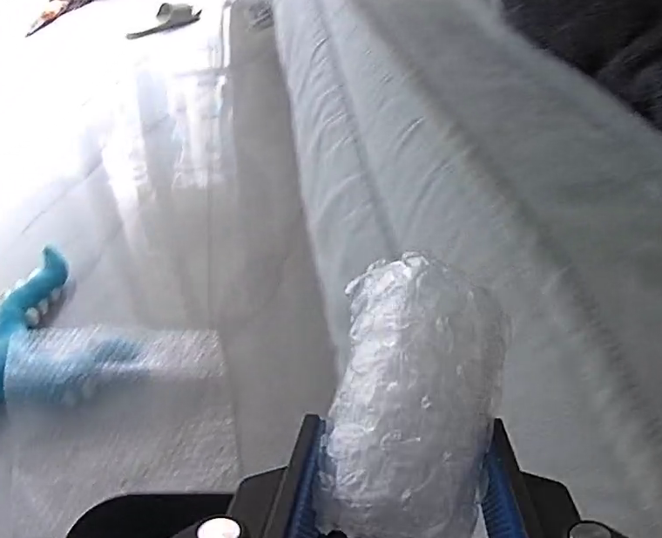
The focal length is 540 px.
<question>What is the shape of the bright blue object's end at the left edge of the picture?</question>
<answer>It is a curved, tapering shape that curls upward at the tip.</answer>
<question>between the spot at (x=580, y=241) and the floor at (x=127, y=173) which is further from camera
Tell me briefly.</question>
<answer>Looks like the floor.</answer>
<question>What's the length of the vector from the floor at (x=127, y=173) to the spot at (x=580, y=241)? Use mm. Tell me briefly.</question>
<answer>Around 896mm, point to point.</answer>
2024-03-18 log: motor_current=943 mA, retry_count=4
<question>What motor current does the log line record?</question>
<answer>943 mA</answer>
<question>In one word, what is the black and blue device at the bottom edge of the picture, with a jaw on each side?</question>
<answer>Gripper</answer>
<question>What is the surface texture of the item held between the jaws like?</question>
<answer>It is bumpy, wrinkled and shiny, like clear bubbly plastic.</answer>
